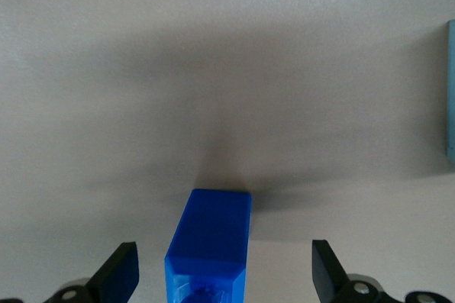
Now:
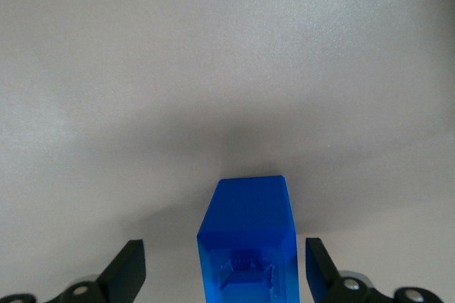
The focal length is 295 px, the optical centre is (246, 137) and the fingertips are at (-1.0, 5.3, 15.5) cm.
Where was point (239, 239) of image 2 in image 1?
[200, 268]
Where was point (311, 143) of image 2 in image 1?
[279, 169]
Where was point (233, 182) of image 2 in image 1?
[205, 194]
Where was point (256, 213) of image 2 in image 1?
[218, 240]
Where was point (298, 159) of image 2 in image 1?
[266, 184]
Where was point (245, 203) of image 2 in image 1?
[211, 225]
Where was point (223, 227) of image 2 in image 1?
[188, 254]
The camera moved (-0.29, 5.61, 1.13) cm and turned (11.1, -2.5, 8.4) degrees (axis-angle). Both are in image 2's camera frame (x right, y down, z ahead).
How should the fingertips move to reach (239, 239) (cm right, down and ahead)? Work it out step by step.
Match in image 1: (200, 268)
Lens distortion: small
With the camera's turn undone = (200, 268) rotated by (-11.1, 2.5, -8.4) degrees = (235, 348)
Parallax in y = 348 − 239 = 109 px
Pixels from centre = 348 − 137 = 211 px
Depth = (focal length × move down − pixels from centre × move ahead) / parallax = (295 × 5.61 − 211 × 1.13) / 109 = (1654.95 − 238.43) / 109 = 1416.52 / 109 = 13.0 cm
Right of the camera = (x − centre x) × depth / focal length = (239 − 246) × 13.0 / 295 = -0.3 cm
Down from the camera = (y − centre y) × depth / focal length = (239 − 137) × 13.0 / 295 = 4.5 cm
From the fingertips = (right, down, depth) − fingertips = (-0.3, 4.5, 13.0) − (-1.0, 5.3, 15.5) = (0.7, -0.8, -2.5) cm
Would closing now pinch that exact spot? maybe
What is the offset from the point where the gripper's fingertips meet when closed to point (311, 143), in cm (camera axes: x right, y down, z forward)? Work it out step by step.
Match in image 1: (279, 169)
Lens distortion: small
With the camera's turn undone = (279, 169) rotated by (-11.1, 2.5, -8.4) degrees = (303, 223)
Parallax in y = 223 − 143 = 80 px
Pixels from centre = 223 − 137 = 86 px
Depth = (focal length × move down − pixels from centre × move ahead) / parallax = (295 × 5.61 − 86 × 1.13) / 80 = (1654.95 − 97.18) / 80 = 1557.77 / 80 = 19.5 cm
Right of the camera = (x − centre x) × depth / focal length = (311 − 246) × 19.5 / 295 = 4.3 cm
Down from the camera = (y − centre y) × depth / focal length = (143 − 137) × 19.5 / 295 = 0.4 cm
From the fingertips = (right, down, depth) − fingertips = (4.3, 0.4, 19.5) − (-1.0, 5.3, 15.5) = (5.3, -4.9, 4.0) cm
Would closing now pinch that exact spot? no
